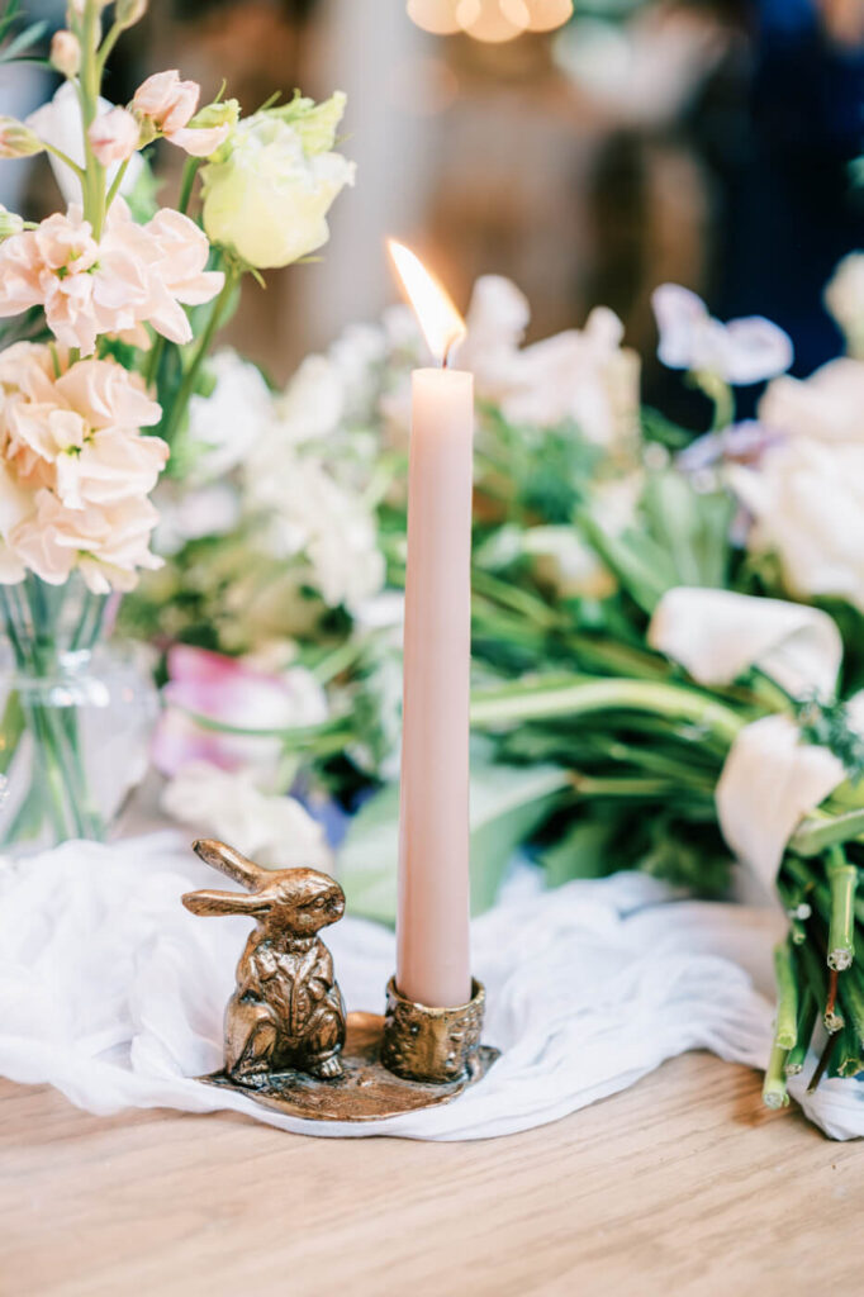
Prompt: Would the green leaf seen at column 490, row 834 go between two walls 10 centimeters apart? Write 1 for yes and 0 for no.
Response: 1

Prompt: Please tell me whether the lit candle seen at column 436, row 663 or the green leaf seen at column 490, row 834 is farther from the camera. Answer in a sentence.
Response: My answer is the green leaf.

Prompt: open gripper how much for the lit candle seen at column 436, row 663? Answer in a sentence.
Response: It's about 1.9 centimeters across.

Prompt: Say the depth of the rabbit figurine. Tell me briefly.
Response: Roughly 55.0 centimeters.

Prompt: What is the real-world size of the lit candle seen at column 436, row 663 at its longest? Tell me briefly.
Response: close to 22.4 centimeters

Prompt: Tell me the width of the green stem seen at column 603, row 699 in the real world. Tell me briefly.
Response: 1.1 centimeters or so.

